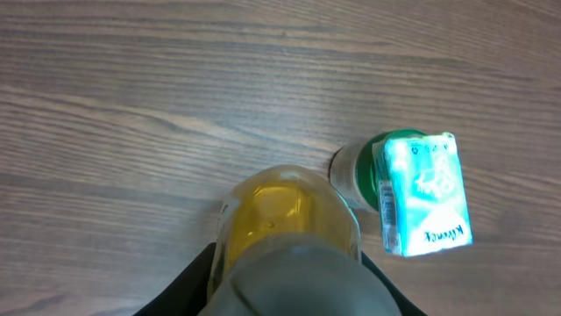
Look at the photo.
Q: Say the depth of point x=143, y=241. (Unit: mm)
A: approx. 247 millimetres
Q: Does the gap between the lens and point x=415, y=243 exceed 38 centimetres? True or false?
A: false
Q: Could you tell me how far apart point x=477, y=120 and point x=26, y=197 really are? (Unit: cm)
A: approx. 45.1 centimetres
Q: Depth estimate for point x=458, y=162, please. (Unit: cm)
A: approx. 18.8 centimetres
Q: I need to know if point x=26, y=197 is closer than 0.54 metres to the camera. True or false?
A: true
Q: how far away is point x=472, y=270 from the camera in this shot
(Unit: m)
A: approx. 0.307 metres
